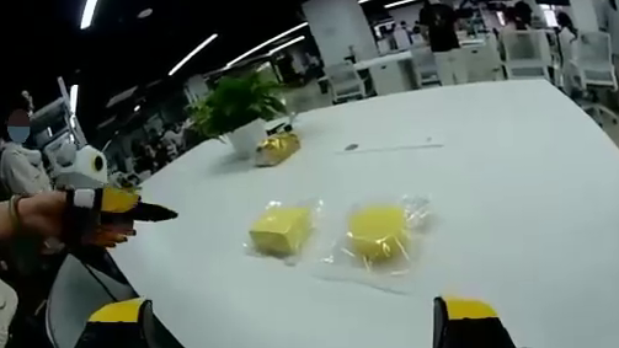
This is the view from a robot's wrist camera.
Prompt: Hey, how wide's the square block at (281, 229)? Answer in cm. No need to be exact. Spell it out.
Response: ten centimetres

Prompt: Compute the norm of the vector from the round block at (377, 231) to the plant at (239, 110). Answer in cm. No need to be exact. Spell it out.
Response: seventy-four centimetres

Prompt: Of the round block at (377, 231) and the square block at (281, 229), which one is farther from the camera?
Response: the square block

